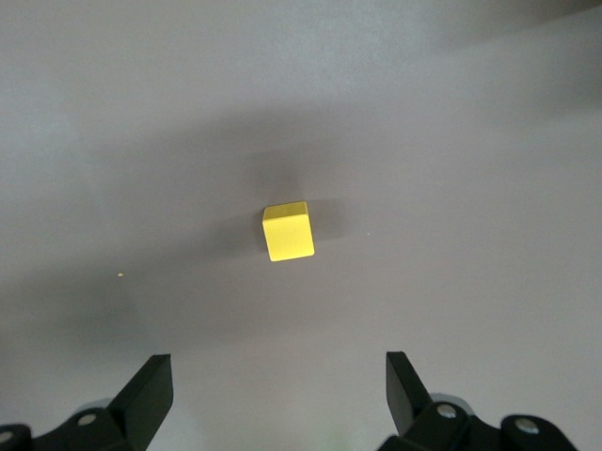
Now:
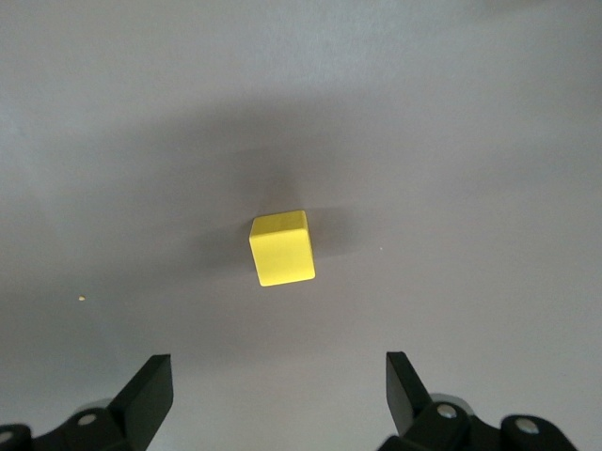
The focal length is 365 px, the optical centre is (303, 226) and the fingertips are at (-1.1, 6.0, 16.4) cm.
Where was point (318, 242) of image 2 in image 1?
[317, 228]
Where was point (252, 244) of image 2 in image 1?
[264, 226]
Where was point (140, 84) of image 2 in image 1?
[175, 98]
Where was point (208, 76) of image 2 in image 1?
[229, 93]
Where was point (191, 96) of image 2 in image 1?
[215, 108]
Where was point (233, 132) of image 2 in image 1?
[249, 137]
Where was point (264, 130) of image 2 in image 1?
[274, 135]
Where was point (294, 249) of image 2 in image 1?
[298, 231]
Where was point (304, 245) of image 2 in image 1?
[306, 228]
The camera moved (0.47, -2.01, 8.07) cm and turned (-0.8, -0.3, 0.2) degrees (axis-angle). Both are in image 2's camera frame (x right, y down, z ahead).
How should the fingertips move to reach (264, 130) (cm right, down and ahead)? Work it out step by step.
In image 1: (274, 135)
Lens distortion: small, but there's too little parallax to triangulate reliably
Depth by eye: about 32.0 cm
Right of the camera = (x - centre x) * depth / focal length = (264 - 303) * 32.0 / 365 = -3.4 cm
Down from the camera = (y - centre y) * depth / focal length = (130 - 226) * 32.0 / 365 = -8.4 cm
Offset = (right, down, depth) - fingertips = (-3.4, -8.4, 32.0) - (-1.1, 6.0, 16.4) = (-2.3, -14.4, 15.6) cm
Between the fingers? no
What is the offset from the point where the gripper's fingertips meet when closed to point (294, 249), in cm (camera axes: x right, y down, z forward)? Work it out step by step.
In image 1: (298, 231)
Lens distortion: small
Corrected for the turn = (298, 231) rotated by (0.8, 0.3, -0.2) degrees = (300, 226)
Shift in y = 226 - 249 = -23 px
Pixels from centre = 226 - 226 = 0 px
Depth = (focal length * move down - pixels from centre * move ahead) / shift = (365 * (-2.01) - 0 * 8.07) / (-23) = (-733.65 - 0) / (-23) = -733.65 / (-23) = 31.9 cm
Right of the camera = (x - centre x) * depth / focal length = (294 - 303) * 31.9 / 365 = -0.8 cm
Down from the camera = (y - centre y) * depth / focal length = (249 - 226) * 31.9 / 365 = 2.0 cm
Offset = (right, down, depth) - fingertips = (-0.8, 2.0, 31.9) - (-1.1, 6.0, 16.4) = (0.3, -4.0, 15.5) cm
Between the fingers? no
